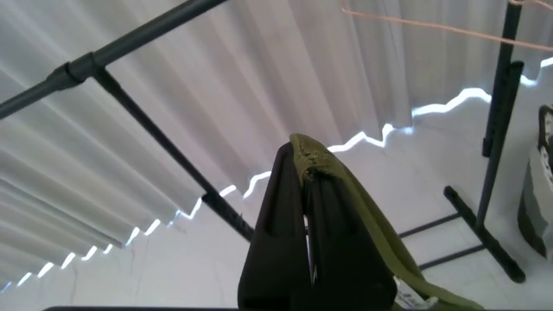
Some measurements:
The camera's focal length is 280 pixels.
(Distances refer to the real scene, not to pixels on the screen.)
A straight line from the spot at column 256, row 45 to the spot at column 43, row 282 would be 7.0 ft long.
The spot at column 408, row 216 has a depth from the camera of 4.0 ft.
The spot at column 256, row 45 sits 3.7 ft from the camera.
